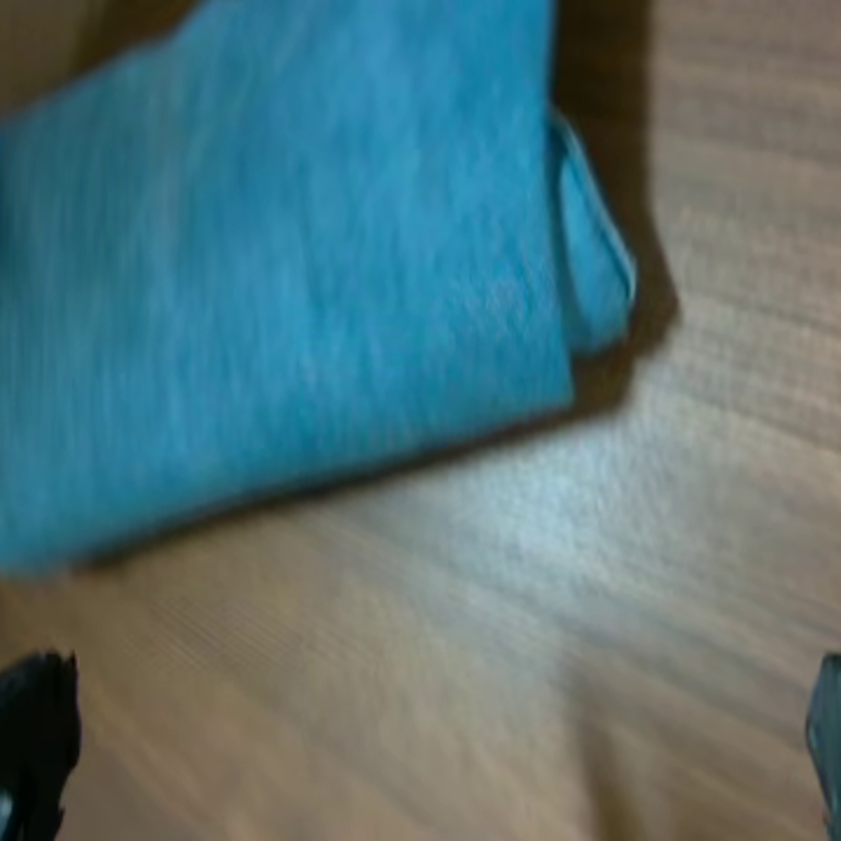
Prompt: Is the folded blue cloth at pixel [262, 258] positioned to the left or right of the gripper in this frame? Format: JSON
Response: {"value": "left"}

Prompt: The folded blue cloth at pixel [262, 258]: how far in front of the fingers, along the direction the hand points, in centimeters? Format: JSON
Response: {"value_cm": 15.6}

